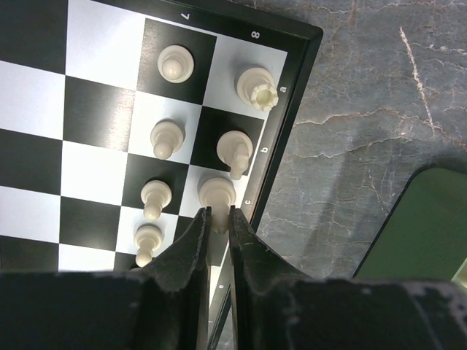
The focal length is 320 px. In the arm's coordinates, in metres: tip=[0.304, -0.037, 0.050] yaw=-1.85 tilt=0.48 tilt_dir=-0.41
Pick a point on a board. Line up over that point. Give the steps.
Board: at (28, 109)
Where the gripper would land: (218, 199)
Gap right in the image ≈ -0.089 m
Gap up in the image ≈ 0.047 m
Image right, in the arm's axes = (cos(yaw), sin(yaw)) = (cos(-1.85), sin(-1.85)) = (-0.276, -0.961)
Image up, in the arm's axes = (-sin(yaw), cos(yaw)) = (0.961, -0.276)
Move = gap right · image right + gap up · image up = -0.089 · (-0.276, -0.961) + 0.047 · (0.961, -0.276) = (0.070, 0.073) m
Target = tip + move = (0.304, -0.037) + (0.070, 0.073) = (0.374, 0.036) m
Length of the move = √(0.070² + 0.073²) = 0.101 m
Already lined up (within 0.02 m)? 0.101 ≥ 0.02, so no
